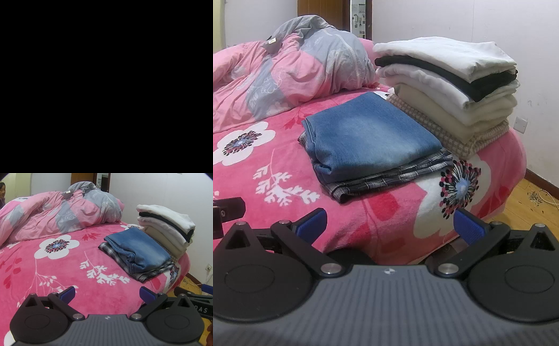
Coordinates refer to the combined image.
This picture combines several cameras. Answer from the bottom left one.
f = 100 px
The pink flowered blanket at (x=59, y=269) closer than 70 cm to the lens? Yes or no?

Yes

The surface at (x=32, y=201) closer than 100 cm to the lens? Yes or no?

Yes

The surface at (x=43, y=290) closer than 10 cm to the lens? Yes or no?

No

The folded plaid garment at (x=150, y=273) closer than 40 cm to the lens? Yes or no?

Yes

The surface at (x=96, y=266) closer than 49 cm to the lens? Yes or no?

Yes

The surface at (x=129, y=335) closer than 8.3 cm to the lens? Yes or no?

Yes

